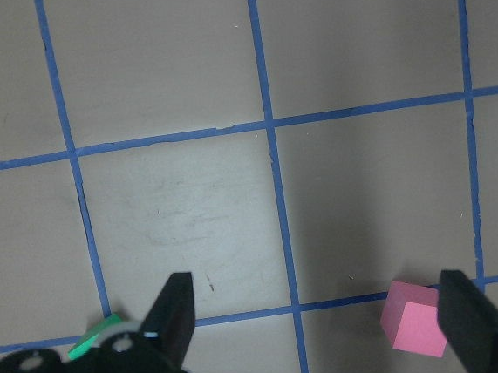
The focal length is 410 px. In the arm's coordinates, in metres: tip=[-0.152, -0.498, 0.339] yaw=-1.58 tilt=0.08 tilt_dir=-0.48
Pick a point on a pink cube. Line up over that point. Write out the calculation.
Pink cube: pixel (410, 315)
Going straight down, the gripper lands at: (292, 175)
Gap right in the picture ≈ 0.131 m
Gap up in the picture ≈ -0.156 m
Picture right, in the arm's axes = (cos(yaw), sin(yaw)) = (cos(-1.58), sin(-1.58)) = (-0.009, -1.000)
Picture up, in the arm's axes = (-sin(yaw), cos(yaw)) = (1.000, -0.009)
Move = gap right * picture right + gap up * picture up = 0.131 * (-0.009, -1.000) + (-0.156) * (1.000, -0.009) = (-0.157, -0.130) m
New position = tip + move = (-0.152, -0.498) + (-0.157, -0.130) = (-0.309, -0.628) m
Length of the move = sqrt((-0.157)^2 + (-0.130)^2) = 0.204 m
Lined up to begin with (within 0.02 m)? 0.204 >= 0.02, so no
